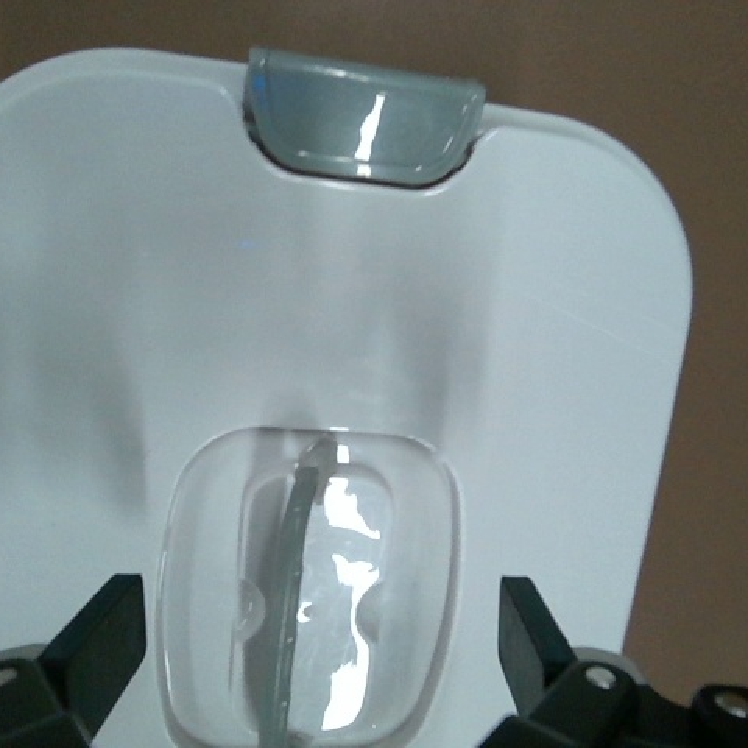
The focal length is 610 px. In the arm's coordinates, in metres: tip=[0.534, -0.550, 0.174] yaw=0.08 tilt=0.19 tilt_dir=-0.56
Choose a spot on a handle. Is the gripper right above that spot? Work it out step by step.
Handle: pixel (289, 583)
Spot straight below the gripper: (309, 531)
Gap right in the image ≈ -0.008 m
Gap up in the image ≈ -0.018 m
Image right, in the arm's axes = (cos(yaw), sin(yaw)) = (cos(0.08), sin(0.08)) = (0.997, 0.080)
Image up, in the arm's axes = (-sin(yaw), cos(yaw)) = (-0.080, 0.997)
Move = gap right × image right + gap up × image up = -0.008 × (0.997, 0.080) + (-0.018) × (-0.080, 0.997) = (-0.007, -0.019) m
Goal = tip + move = (0.534, -0.550) + (-0.007, -0.019) = (0.527, -0.569) m
Distance to move = √((-0.007)² + (-0.019)²) = 0.02025 m
Lined up (within 0.02 m)? 0.02025 ≥ 0.02, so no
